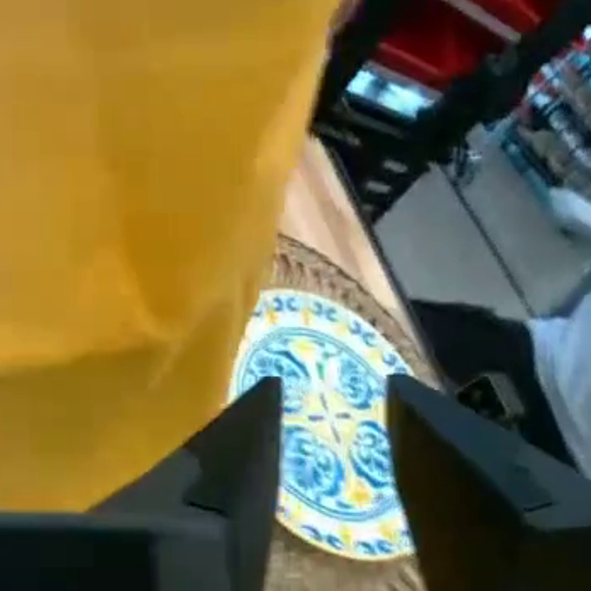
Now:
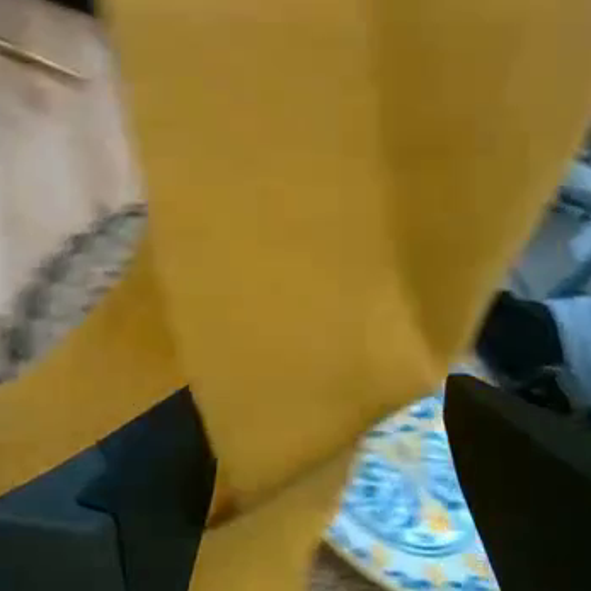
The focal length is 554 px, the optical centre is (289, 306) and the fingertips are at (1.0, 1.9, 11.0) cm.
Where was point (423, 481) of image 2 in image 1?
[351, 460]
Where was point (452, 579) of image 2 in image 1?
[362, 540]
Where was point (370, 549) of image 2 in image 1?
[291, 506]
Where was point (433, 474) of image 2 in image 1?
[361, 455]
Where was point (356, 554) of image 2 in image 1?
[279, 509]
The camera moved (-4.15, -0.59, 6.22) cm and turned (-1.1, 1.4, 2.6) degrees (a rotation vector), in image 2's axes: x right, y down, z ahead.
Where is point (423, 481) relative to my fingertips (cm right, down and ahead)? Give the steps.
Match in image 1: (351, 460)
Lens distortion: small
Without the rotation = (351, 460) rotated by (1.1, -1.4, -2.6) degrees = (344, 446)
Shift in x = 344 − 423 = -79 px
Pixels from centre = 344 − 289 = 55 px
Depth = (focal length × move right − pixels from centre × move ahead) / shift = (554 × (-4.15) − 55 × 6.22) / (-79) = (-2299.1 − 342.1) / (-79) = -2641.2 / (-79) = 33.4 cm
Right of the camera = (x − centre x) × depth / focal length = (423 − 289) × 33.4 / 554 = 8.1 cm
Down from the camera = (y − centre y) × depth / focal length = (481 − 306) × 33.4 / 554 = 10.6 cm
From the fingertips = (right, down, depth) − fingertips = (8.1, 10.6, 33.4) − (1.0, 1.9, 11.0) = (7.1, 8.7, 22.4) cm
Between the fingers? no
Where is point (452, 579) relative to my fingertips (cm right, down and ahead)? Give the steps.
Match in image 1: (362, 540)
Lens distortion: small
Without the rotation = (362, 540) rotated by (1.1, -1.4, -2.6) degrees = (358, 524)
Shift in x = 358 − 452 = -94 px
Pixels from centre = 358 − 289 = 69 px
Depth = (focal length × move right − pixels from centre × move ahead) / shift = (554 × (-4.15) − 69 × 6.22) / (-94) = (-2299.1 − 429.18) / (-94) = -2728.28 / (-94) = 29.0 cm
Right of the camera = (x − centre x) × depth / focal length = (452 − 289) × 29.0 / 554 = 8.5 cm
Down from the camera = (y − centre y) × depth / focal length = (579 − 306) × 29.0 / 554 = 14.3 cm
From the fingertips = (right, down, depth) − fingertips = (8.5, 14.3, 29.0) − (1.0, 1.9, 11.0) = (7.5, 12.4, 18.0) cm
Between the fingers? no
